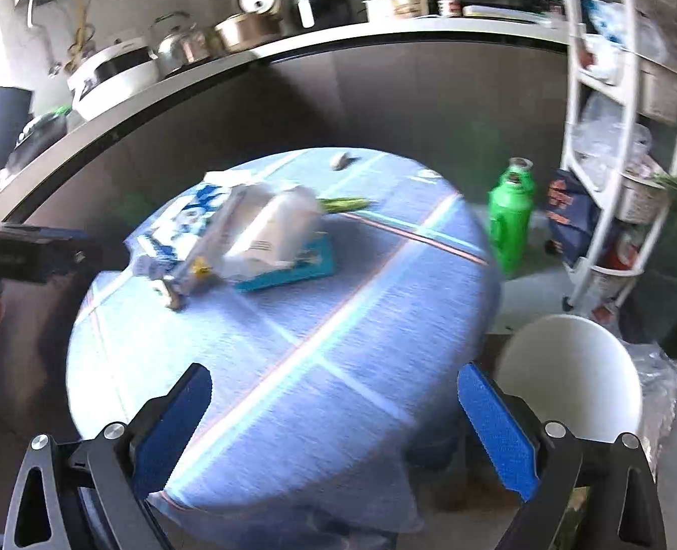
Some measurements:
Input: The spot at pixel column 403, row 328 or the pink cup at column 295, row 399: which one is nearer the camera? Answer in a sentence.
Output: This image doesn't seem to have a pink cup in it.
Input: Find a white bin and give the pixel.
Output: column 571, row 387
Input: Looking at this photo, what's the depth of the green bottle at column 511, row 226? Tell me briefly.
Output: Close to 78.9 cm.
